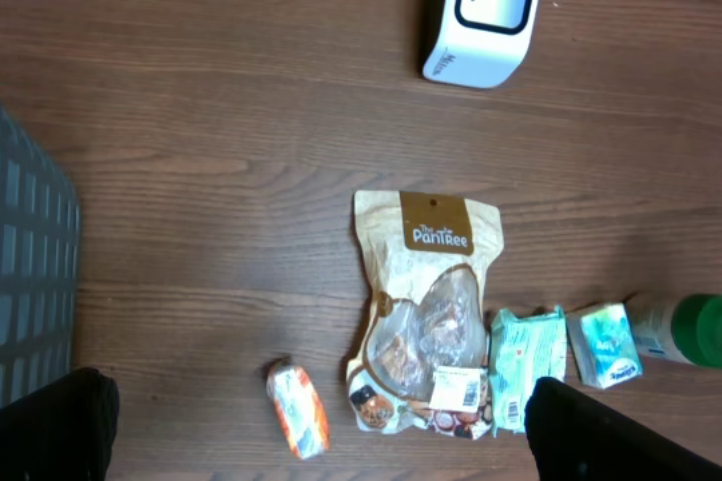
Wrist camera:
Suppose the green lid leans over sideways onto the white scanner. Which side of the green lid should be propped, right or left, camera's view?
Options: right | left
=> left
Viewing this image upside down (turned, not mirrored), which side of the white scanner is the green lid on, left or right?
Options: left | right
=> left
